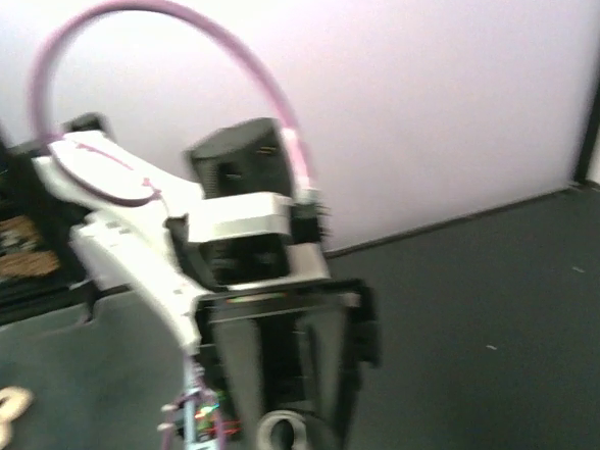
In this image, the depth of the point at (61, 10) is roughly 23 in.
Looking through the camera, the point at (218, 328) is about 9 in away.
Taking depth into account, the point at (473, 411) and the point at (406, 436) are 4 in apart.
Taking depth into account, the point at (218, 328) and the point at (131, 239) are 13 in apart.
From the lens, the point at (70, 255) is about 30 in away.
